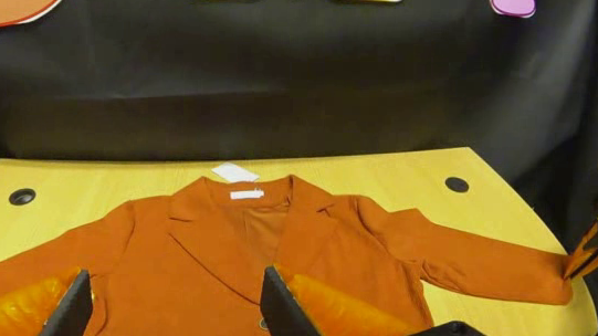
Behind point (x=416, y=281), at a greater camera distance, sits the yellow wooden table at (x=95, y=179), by 0.135m.
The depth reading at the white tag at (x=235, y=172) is 0.646m.
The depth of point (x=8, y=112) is 0.468m.
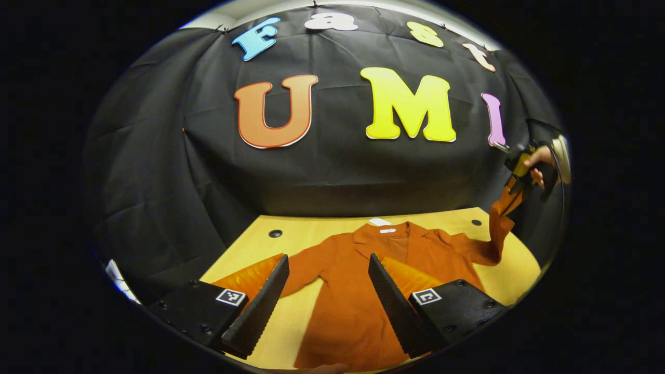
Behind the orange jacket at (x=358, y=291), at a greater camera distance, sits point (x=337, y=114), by 0.170m.
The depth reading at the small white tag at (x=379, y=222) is 0.612m.
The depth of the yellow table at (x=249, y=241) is 0.537m.
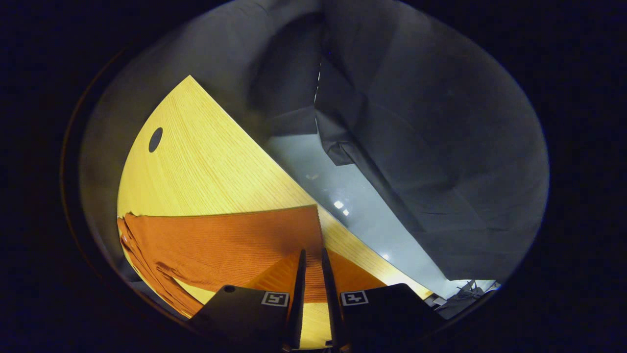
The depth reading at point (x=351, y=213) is 0.890m.
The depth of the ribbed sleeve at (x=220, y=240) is 0.131m.
